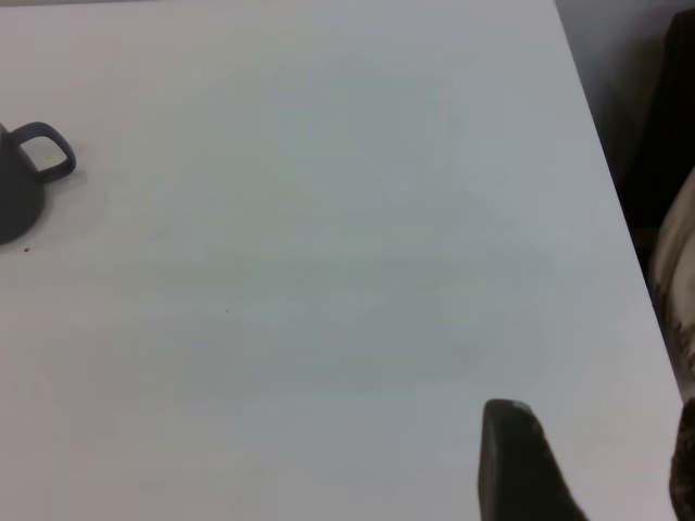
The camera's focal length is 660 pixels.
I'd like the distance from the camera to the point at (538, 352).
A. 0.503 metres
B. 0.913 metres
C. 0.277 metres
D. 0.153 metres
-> A
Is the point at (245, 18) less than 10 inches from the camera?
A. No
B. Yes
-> A
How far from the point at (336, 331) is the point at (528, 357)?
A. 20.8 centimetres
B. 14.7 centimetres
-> B
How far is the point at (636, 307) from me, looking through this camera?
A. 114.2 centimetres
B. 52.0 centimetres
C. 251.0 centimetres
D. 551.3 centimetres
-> B
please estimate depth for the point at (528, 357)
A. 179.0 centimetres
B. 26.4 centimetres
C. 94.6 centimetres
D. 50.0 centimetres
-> D
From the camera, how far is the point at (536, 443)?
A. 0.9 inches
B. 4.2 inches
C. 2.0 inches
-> B
